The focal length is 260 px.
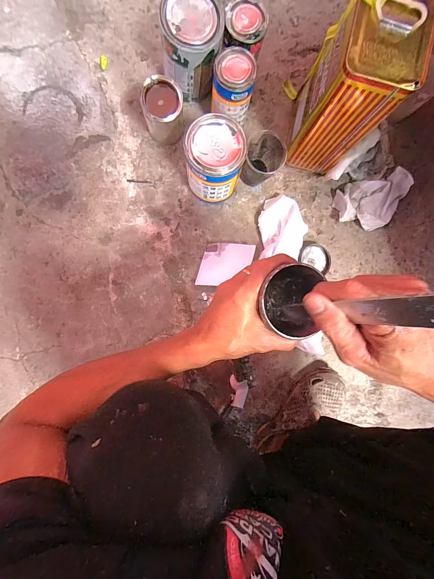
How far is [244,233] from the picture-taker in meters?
0.56

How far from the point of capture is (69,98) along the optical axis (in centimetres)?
52.4

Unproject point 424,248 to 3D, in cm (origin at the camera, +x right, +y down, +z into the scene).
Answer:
(47.3, -9.4, 59.0)

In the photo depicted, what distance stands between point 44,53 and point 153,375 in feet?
2.18

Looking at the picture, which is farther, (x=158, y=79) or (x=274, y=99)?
(x=274, y=99)

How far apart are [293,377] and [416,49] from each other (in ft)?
1.89

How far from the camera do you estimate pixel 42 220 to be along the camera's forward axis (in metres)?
0.53

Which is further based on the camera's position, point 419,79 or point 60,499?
point 419,79

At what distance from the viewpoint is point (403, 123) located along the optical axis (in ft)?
1.89

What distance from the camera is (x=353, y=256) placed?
23.07 inches

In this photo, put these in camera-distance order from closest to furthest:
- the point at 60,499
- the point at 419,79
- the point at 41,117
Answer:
1. the point at 60,499
2. the point at 419,79
3. the point at 41,117

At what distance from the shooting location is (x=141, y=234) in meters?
0.56

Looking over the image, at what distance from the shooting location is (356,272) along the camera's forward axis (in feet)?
1.92

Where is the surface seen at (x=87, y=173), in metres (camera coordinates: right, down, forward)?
(-0.268, -0.240, 0.538)

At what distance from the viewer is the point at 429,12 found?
1.056 feet

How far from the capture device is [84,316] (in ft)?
1.77

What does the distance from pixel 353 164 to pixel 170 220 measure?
0.39 m

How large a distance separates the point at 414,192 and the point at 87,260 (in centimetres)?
72.2

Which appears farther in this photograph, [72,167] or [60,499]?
[72,167]

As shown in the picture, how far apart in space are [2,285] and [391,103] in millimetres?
730

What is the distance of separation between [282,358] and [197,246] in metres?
0.32

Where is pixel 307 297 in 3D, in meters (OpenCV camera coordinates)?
(0.072, 0.006, 0.204)

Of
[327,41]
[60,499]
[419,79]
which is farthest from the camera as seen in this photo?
[327,41]
